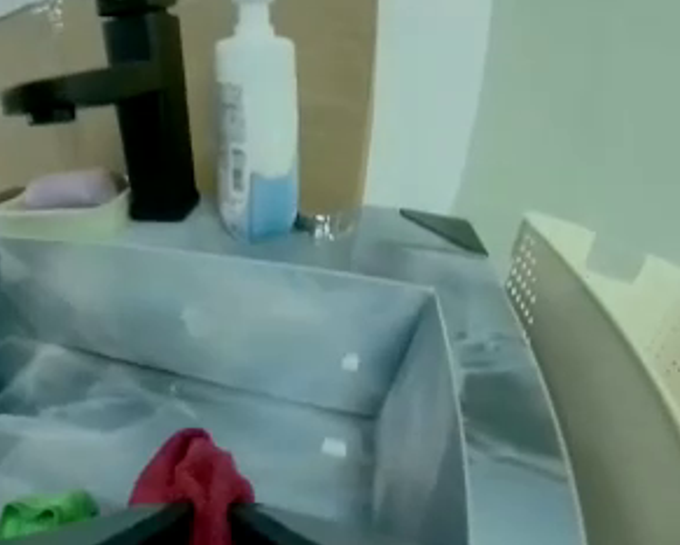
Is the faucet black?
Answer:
Yes, it's black.
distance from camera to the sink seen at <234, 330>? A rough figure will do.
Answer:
Around 0.25 m
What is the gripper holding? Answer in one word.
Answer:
Cloth
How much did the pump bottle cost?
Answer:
Can't tell from the photo.
